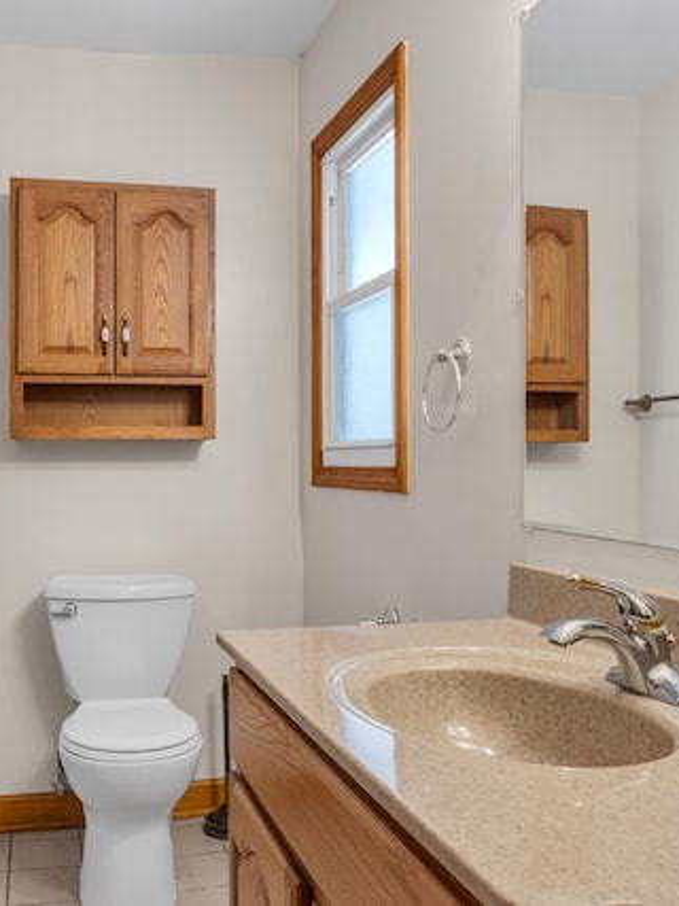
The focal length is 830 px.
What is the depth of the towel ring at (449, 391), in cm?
172.8
